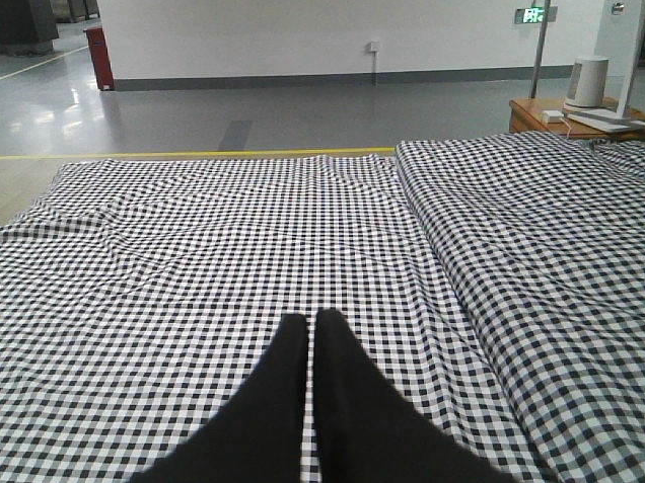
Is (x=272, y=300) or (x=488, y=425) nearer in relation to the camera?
(x=488, y=425)

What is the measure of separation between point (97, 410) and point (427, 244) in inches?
26.19

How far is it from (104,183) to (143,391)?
2.734ft

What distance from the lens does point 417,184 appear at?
3.975 feet

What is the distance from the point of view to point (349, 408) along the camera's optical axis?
0.078 meters

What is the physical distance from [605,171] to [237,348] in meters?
0.893

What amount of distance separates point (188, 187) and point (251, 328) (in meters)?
0.643

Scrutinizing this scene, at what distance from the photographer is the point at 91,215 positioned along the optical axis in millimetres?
1167

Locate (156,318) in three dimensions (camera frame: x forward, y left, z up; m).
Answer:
(0.850, 0.279, -0.130)

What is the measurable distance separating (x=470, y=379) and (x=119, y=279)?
649 mm

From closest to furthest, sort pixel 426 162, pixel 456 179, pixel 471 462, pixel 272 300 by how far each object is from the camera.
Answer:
1. pixel 471 462
2. pixel 272 300
3. pixel 456 179
4. pixel 426 162

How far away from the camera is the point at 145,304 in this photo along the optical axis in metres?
0.887

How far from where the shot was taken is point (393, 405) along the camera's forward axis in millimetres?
80

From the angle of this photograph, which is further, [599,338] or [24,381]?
[24,381]

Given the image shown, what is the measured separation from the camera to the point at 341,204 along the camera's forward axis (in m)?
1.230

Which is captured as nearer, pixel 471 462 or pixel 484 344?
pixel 471 462

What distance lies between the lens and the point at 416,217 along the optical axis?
1150 mm

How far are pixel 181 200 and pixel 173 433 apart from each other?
738mm

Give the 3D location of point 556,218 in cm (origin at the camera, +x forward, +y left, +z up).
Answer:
(97.1, -44.3, 4.5)

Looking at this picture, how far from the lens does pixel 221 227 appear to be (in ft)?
3.739

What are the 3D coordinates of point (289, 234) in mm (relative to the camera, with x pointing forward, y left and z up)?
(1103, 72, 16)

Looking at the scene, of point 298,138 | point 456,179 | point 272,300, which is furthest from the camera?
point 298,138

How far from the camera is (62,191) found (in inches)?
51.96
